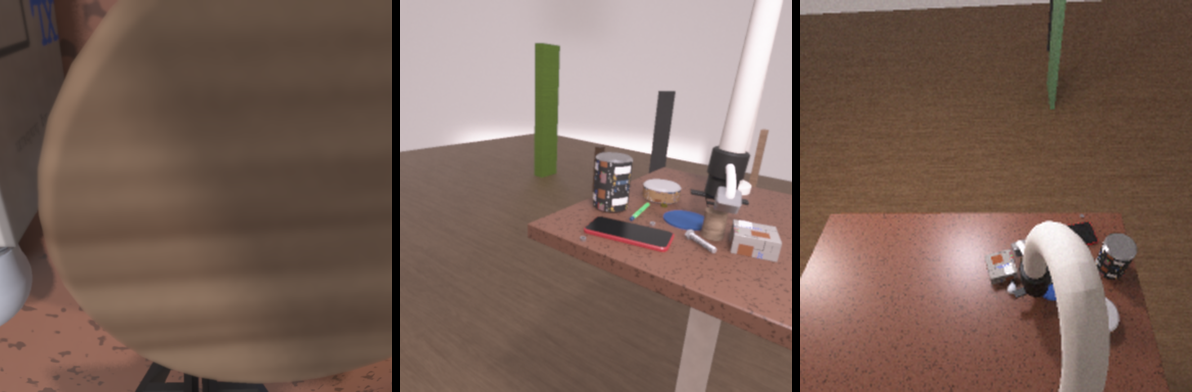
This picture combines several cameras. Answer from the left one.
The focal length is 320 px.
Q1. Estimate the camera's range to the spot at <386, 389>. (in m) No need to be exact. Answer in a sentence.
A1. The estimated depth of the spot at <386, 389> from the camera is 0.14m.

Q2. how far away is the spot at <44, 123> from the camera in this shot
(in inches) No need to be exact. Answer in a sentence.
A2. From the viewpoint of this photo, the spot at <44, 123> is 2in away.

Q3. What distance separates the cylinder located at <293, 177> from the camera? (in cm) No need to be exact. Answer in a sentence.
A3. The estimated depth of the cylinder located at <293, 177> from the camera is 2cm.

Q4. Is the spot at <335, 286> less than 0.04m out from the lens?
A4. Yes.

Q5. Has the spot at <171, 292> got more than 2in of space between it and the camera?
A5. No.

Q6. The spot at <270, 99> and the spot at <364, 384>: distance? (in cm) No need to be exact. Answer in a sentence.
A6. In the real scene, the spot at <270, 99> and the spot at <364, 384> are separated by 16cm, point to point.

